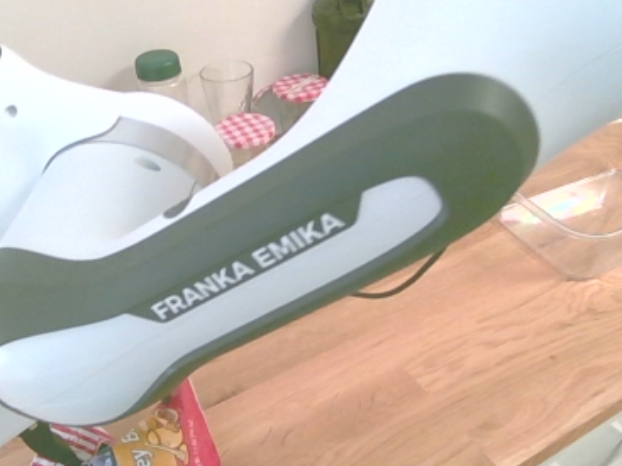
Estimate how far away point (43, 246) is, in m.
0.283
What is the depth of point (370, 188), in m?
0.221
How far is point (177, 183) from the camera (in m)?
0.330
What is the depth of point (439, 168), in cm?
21.5
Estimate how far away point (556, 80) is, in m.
0.218
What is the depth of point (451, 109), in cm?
20.8
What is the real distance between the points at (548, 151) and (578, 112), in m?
0.016
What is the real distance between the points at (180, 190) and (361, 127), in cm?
13.8
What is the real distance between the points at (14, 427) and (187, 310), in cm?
28.1
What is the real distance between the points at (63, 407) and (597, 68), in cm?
24.3
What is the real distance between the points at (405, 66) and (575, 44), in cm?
5.4
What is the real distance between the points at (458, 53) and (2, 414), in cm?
38.9
